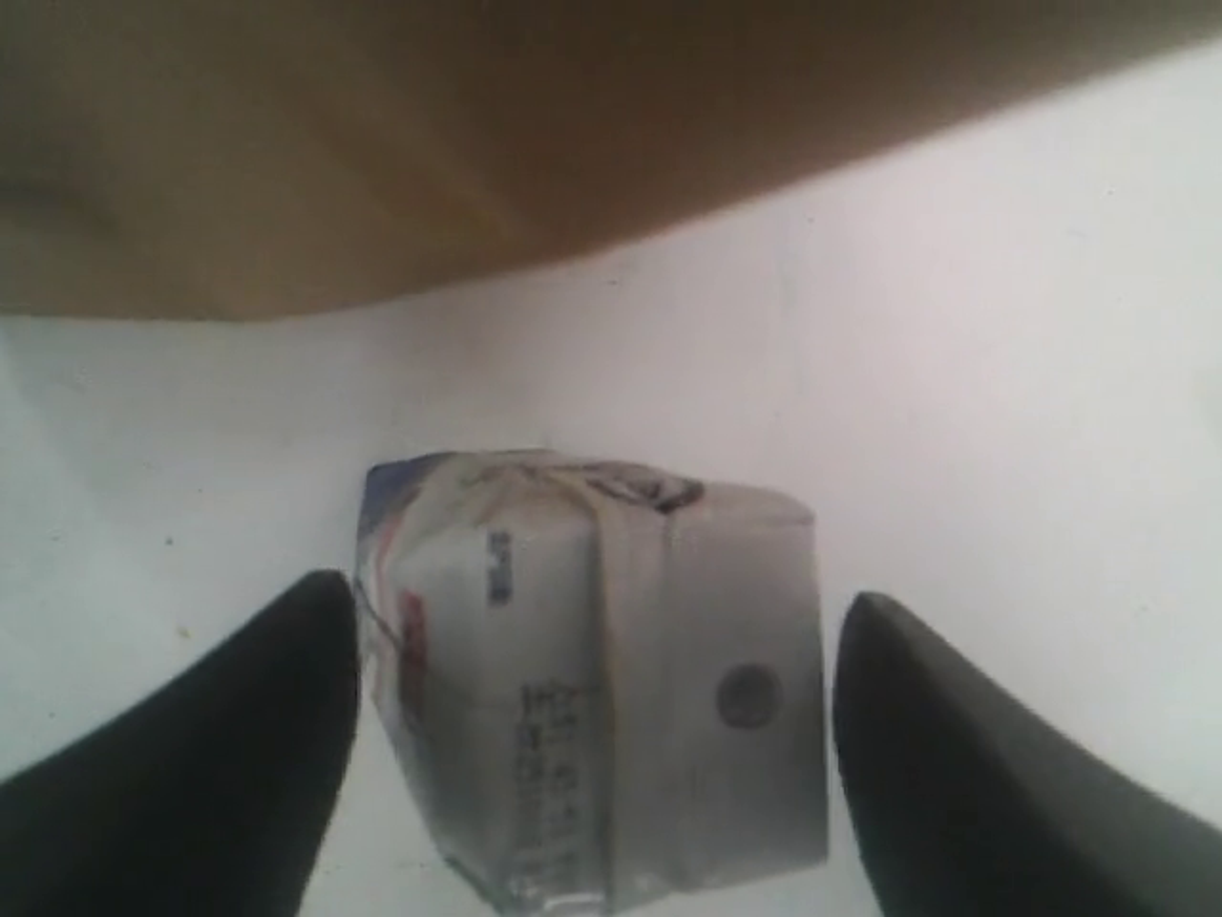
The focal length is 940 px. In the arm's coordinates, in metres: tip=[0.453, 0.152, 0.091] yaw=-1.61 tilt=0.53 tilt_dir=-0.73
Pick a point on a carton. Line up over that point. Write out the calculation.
Carton: pixel (613, 671)
Spot straight below the gripper: (604, 667)
Error right in the image: about -0.009 m
Error up in the image: about 0.006 m
Image right, in the arm's axes = (cos(yaw), sin(yaw)) = (cos(-1.61), sin(-1.61)) = (-0.039, -0.999)
Image up, in the arm's axes = (-sin(yaw), cos(yaw)) = (0.999, -0.039)
Move = error right * image right + error up * image up = -0.009 * (-0.039, -0.999) + 0.006 * (0.999, -0.039) = (0.006, 0.009) m
New position = tip + move = (0.453, 0.152) + (0.006, 0.009) = (0.459, 0.161) m
Distance to move = sqrt(0.006^2 + 0.009^2) = 0.011 m
Lined up before moving (within 0.02 m)? 0.011 < 0.02, so yes
